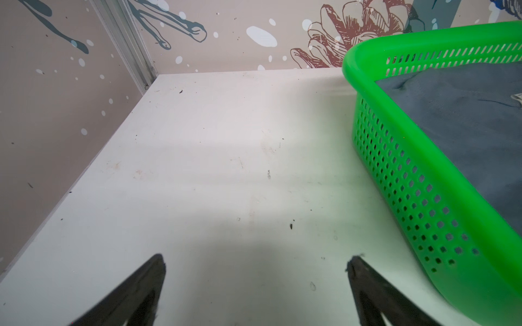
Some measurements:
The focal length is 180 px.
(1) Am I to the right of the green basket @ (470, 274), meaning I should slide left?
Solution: no
